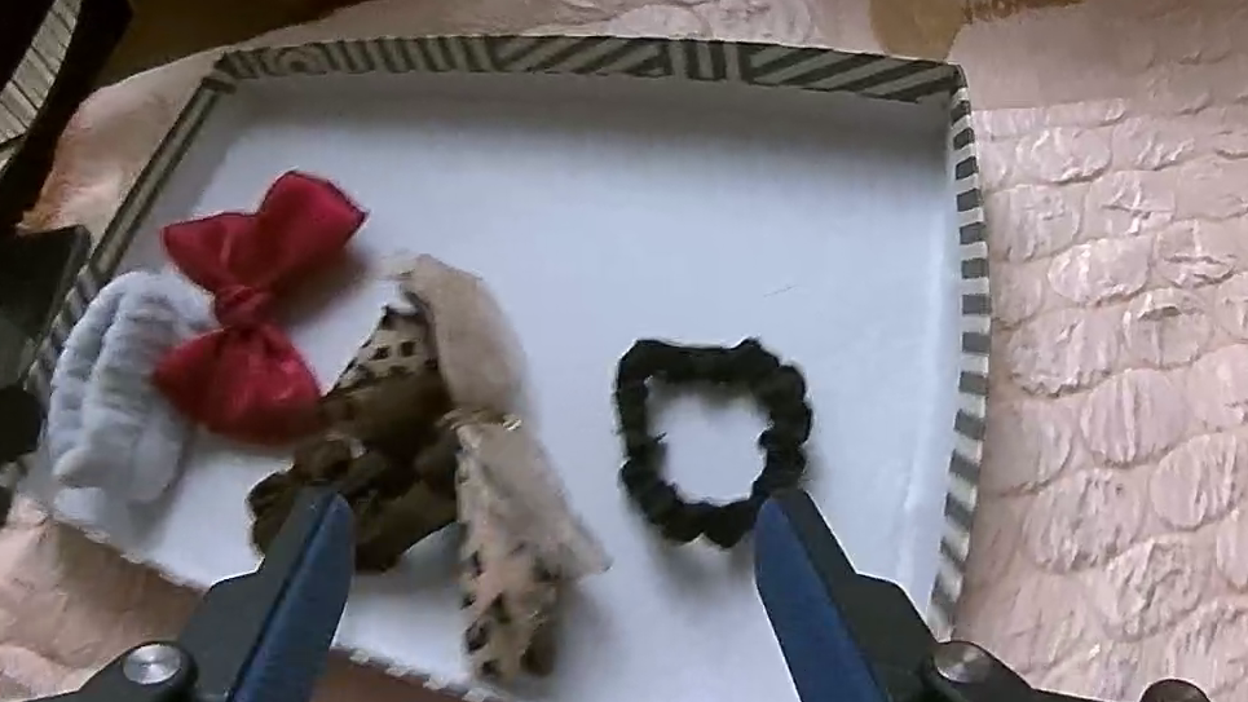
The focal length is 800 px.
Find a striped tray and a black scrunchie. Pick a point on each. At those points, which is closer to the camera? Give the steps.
Striped tray: pixel (631, 186), depth ≈ 28.7 cm
Black scrunchie: pixel (753, 367), depth ≈ 23.0 cm
Comparison: 23.0 < 28.7
Answer: black scrunchie
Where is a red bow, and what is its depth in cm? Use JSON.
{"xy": [236, 379], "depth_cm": 26.9}
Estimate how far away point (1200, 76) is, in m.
0.25
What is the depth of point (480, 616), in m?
0.21
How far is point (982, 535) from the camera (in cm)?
19.6
